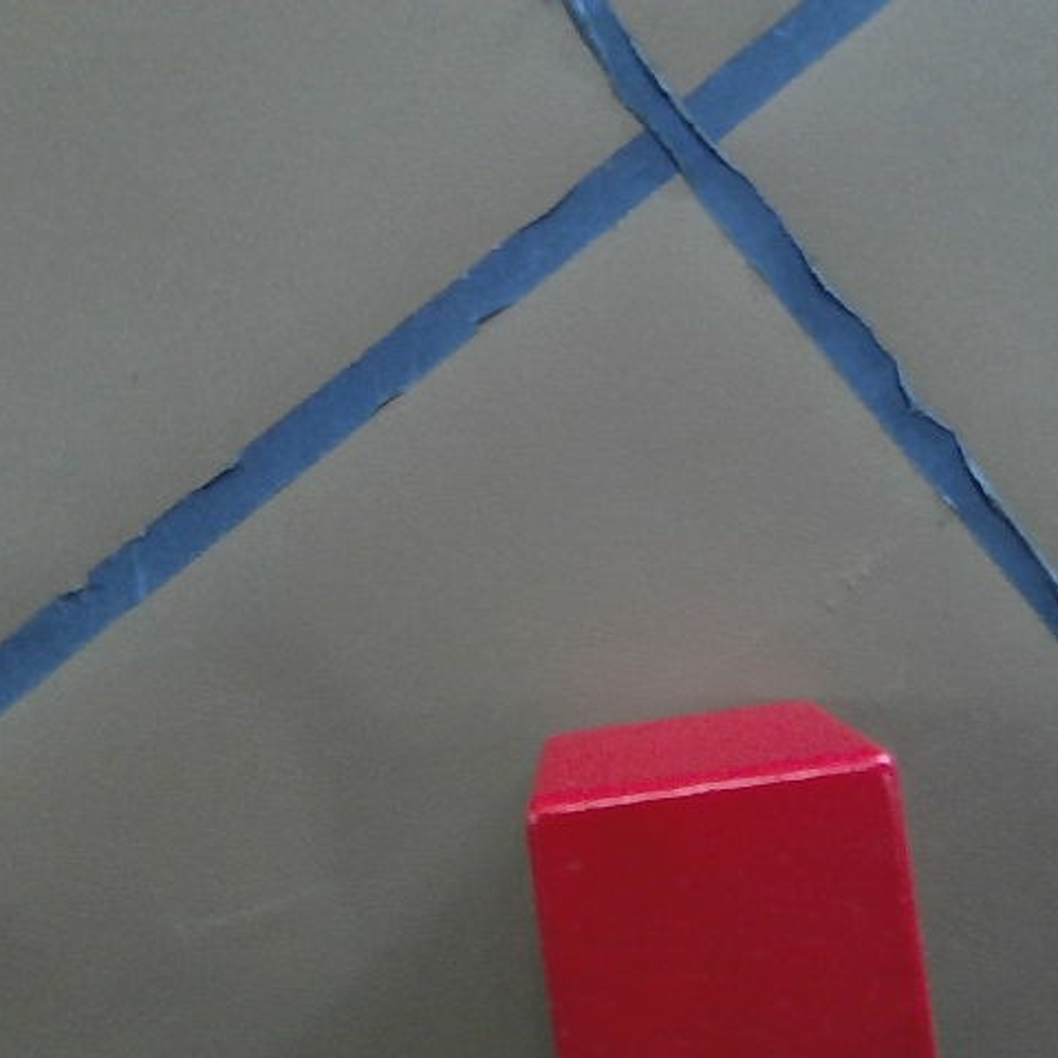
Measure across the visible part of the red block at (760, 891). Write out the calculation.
True size ≈ 4.8 cm
Opposite edges: (541, 920), (909, 873)
Size in the image = √((909 - 541)² + (920 - 873)²) = 371 px
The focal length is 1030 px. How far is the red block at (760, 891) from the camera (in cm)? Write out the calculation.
Depth = focal length · true size / size in the image = 1030 · 4.8 / 371 = 13.3 cm
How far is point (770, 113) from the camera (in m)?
0.185
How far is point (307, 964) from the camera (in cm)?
17.9
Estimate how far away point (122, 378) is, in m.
0.180
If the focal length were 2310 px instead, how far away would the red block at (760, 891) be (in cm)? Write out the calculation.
Depth = focal length · true size / size in the image = 2310 · 4.8 / 371 = 29.9 cm
